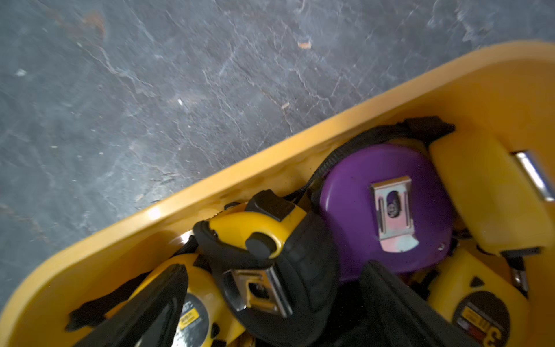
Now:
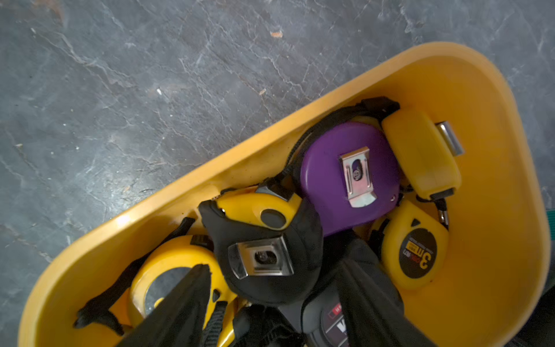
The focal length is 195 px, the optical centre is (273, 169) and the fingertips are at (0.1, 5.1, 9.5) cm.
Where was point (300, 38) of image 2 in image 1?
[331, 49]
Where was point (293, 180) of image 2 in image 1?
[312, 207]
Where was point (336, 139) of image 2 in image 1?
[368, 163]
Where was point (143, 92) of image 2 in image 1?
[165, 103]
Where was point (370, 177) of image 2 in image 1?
[411, 216]
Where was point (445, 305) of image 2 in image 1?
out of view
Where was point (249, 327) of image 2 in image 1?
out of view
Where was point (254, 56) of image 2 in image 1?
[279, 67]
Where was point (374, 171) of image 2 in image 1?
[417, 208]
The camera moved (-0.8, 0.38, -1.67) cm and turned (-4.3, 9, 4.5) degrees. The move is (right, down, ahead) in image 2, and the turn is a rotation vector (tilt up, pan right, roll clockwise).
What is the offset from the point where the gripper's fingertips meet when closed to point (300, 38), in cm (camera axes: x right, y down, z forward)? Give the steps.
Same point in image 1: (331, 49)
Lens distortion: small
Corrected for the turn = (331, 49) rotated by (4.3, -9, -4.5) degrees = (291, 29)
Parallax in x = 291 - 300 = -9 px, too small to triangulate
Depth by eye ≈ 14.8 cm
Right of the camera ≈ 2.1 cm
Down from the camera ≈ -9.3 cm
From the fingertips = (right, down, depth) - fingertips = (2.1, -9.3, 14.8) - (0.1, 5.1, 9.5) = (2.0, -14.4, 5.3) cm
Between the fingers? no
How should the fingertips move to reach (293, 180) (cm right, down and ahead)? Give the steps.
Same point in image 1: (312, 207)
Lens distortion: small
Corrected for the turn = (312, 207) rotated by (4.3, -9, -4.5) degrees = (283, 190)
Parallax in x = 283 - 293 = -10 px
Pixels from centre = 283 - 273 = 10 px
Depth = (focal length × move right - pixels from centre × move ahead) / parallax = (195 × (-0.8) - 10 × (-1.67)) / (-10) = (-156 - (-16.7)) / (-10) = -139.3 / (-10) = 13.9 cm
Right of the camera = (x - centre x) × depth / focal length = (293 - 273) × 13.9 / 195 = 1.4 cm
Down from the camera = (y - centre y) × depth / focal length = (180 - 169) × 13.9 / 195 = 0.8 cm
From the fingertips = (right, down, depth) - fingertips = (1.4, 0.8, 13.9) - (0.1, 5.1, 9.5) = (1.3, -4.3, 4.4) cm
Between the fingers? no
